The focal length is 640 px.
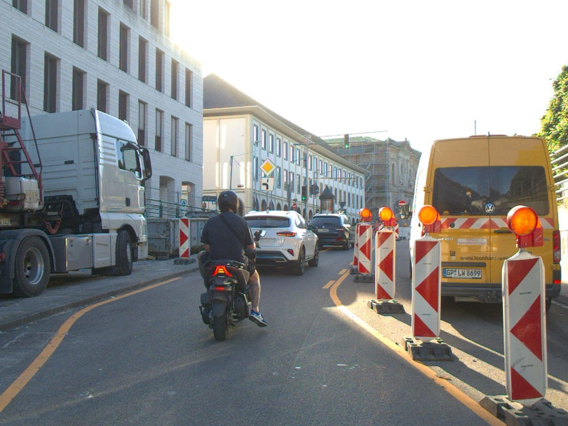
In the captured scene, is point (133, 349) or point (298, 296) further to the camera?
point (298, 296)

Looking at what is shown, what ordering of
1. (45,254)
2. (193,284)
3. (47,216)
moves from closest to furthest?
(45,254), (47,216), (193,284)

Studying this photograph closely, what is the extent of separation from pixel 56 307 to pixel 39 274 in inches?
77.1

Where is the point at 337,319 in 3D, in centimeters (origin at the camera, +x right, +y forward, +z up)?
(76, 914, -144)

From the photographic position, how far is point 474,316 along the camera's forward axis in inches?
366

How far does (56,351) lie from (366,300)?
562 centimetres

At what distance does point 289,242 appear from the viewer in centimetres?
1472

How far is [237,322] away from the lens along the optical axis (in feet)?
24.8

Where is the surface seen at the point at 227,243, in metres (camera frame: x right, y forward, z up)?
(-0.69, 7.80, -0.36)

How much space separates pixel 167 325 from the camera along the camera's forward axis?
8432 mm

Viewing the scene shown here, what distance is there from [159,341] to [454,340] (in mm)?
3446

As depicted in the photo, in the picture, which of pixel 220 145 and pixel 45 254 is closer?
pixel 45 254

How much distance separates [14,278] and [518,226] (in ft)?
24.9

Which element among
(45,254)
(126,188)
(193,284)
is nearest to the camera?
(45,254)

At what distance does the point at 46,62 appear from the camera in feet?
93.9

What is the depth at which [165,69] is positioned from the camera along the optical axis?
1638 inches

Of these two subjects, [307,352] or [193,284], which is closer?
[307,352]

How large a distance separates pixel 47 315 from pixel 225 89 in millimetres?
56676

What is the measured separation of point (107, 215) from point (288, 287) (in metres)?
4.07

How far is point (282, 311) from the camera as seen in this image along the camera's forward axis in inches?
376

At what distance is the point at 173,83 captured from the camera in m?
43.6

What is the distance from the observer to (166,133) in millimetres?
41409

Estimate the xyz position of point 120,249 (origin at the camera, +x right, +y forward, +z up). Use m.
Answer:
(-3.51, 13.65, -0.74)
